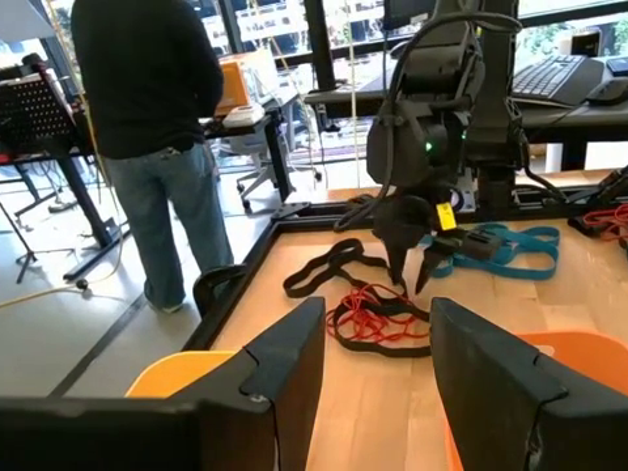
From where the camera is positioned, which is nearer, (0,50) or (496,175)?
(496,175)

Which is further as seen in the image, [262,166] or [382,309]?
[262,166]

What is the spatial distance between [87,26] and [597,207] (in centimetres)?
146.8

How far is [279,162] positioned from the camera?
2.375 metres

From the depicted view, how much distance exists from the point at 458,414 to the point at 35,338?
8.439ft

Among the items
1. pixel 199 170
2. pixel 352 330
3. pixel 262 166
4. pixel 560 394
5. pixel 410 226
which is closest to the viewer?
pixel 560 394

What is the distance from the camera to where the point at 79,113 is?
2086 millimetres

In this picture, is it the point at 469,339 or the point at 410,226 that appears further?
the point at 410,226

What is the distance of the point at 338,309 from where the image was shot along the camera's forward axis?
0.517 metres

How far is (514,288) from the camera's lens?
0.494m

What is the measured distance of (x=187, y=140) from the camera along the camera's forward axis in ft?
5.072

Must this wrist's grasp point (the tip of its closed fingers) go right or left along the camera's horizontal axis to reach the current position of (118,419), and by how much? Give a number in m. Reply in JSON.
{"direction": "left", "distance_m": 0.034}

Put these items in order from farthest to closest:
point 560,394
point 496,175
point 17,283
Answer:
point 17,283 > point 496,175 > point 560,394

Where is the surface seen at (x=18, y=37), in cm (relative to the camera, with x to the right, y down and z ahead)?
(-194.5, -130.9, 292.6)

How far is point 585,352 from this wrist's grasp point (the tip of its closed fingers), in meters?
0.296

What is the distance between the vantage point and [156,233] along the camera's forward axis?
1.758m

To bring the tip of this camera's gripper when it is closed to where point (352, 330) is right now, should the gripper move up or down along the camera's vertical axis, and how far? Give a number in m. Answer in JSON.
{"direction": "down", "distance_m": 0.090}

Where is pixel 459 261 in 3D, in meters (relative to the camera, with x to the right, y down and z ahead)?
(0.196, 0.035, 0.557)

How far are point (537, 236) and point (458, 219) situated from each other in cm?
12.4

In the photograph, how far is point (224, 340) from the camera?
52.1 cm

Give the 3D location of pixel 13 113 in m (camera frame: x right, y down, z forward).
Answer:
(-1.433, -0.584, 2.115)

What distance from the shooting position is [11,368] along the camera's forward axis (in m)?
2.002

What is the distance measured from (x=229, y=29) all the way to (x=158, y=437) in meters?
3.504

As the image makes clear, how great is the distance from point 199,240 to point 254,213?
4.073ft

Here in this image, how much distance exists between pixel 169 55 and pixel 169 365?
4.163 feet

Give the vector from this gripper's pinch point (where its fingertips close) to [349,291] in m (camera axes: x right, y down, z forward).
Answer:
(0.031, 0.054, 0.451)

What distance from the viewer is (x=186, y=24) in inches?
54.73
